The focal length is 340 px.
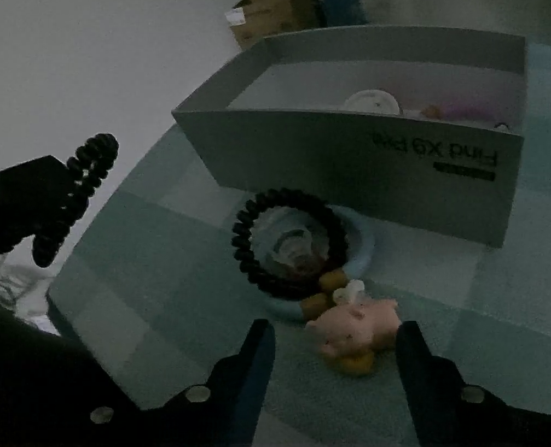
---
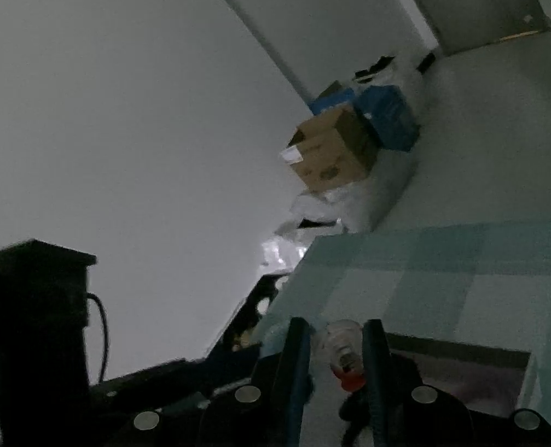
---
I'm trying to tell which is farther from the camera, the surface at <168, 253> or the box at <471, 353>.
the surface at <168, 253>
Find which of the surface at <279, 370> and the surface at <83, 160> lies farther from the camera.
the surface at <83, 160>
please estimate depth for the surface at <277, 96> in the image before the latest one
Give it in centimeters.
23.8 cm
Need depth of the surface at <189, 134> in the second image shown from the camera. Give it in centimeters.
101.8 cm
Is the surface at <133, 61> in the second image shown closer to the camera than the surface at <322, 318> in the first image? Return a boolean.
false
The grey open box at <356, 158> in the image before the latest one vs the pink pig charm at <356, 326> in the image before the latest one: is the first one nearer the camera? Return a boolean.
false
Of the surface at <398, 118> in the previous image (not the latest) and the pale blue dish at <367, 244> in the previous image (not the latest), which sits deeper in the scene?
the pale blue dish at <367, 244> in the previous image (not the latest)
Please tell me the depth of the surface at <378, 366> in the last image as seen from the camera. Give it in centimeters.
8.5 cm
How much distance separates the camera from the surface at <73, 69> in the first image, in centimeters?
73.0 cm
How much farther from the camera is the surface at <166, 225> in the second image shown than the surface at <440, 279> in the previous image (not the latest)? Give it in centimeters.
85.8 cm
